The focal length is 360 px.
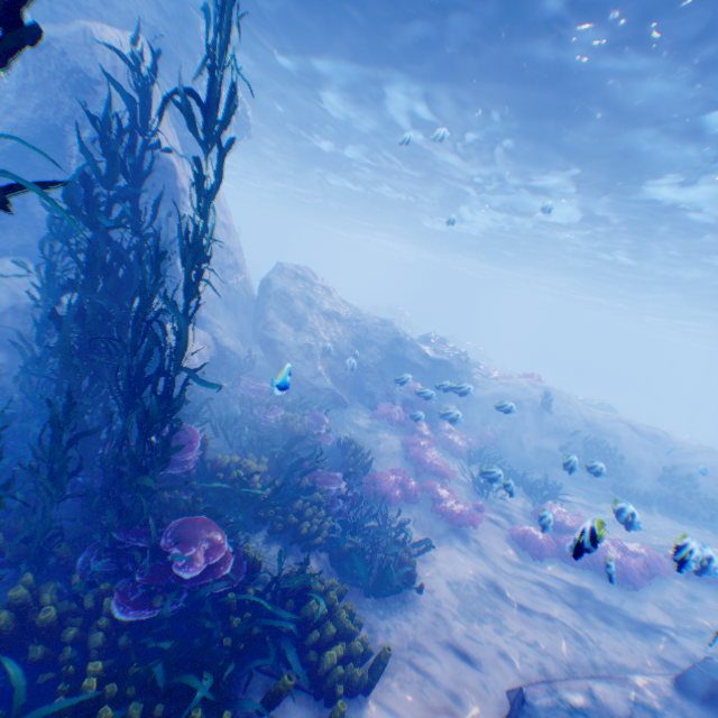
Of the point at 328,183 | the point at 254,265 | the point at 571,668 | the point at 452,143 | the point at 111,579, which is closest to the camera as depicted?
the point at 111,579

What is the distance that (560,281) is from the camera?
137ft

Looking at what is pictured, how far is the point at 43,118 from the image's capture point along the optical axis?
999cm

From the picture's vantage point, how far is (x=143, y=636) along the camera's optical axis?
4234 mm

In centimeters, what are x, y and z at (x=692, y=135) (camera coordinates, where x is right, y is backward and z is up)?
(1017, -1094, 682)

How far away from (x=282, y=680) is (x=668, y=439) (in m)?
20.8

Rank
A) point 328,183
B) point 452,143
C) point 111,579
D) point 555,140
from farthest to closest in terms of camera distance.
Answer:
point 328,183
point 452,143
point 555,140
point 111,579

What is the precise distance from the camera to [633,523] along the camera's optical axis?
6.98m

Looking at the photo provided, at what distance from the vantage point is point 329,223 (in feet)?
173

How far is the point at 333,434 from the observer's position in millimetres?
11977

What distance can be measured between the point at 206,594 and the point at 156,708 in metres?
1.27

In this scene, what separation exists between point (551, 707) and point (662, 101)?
1437 cm

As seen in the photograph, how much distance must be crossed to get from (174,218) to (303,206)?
3782 cm

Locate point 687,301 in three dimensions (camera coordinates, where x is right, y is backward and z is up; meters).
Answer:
(29.74, -32.53, 5.24)

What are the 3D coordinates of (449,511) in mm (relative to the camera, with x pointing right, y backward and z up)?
(2547, -10125, -4287)

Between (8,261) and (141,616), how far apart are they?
11.6 meters

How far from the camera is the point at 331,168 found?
1006 inches

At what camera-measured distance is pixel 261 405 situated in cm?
1098

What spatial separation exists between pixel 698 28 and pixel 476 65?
5182 mm

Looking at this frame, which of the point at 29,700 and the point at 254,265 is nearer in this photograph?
the point at 29,700

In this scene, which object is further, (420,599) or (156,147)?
(420,599)

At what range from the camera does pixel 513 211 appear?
22781 millimetres
